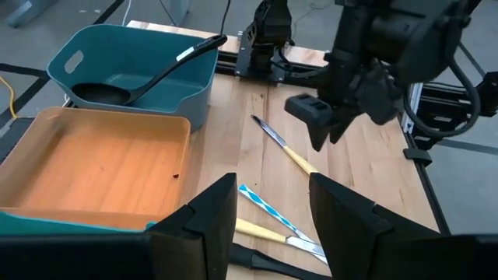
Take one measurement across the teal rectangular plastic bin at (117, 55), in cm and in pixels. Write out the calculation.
Real span ≈ 28.5 cm
Opposite edges: (56, 54), (211, 87)
Apparent span = √((211 - 56)² + (87 - 54)²) = 158 px
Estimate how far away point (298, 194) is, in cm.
46.5
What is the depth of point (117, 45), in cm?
54.1
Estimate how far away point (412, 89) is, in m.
0.596
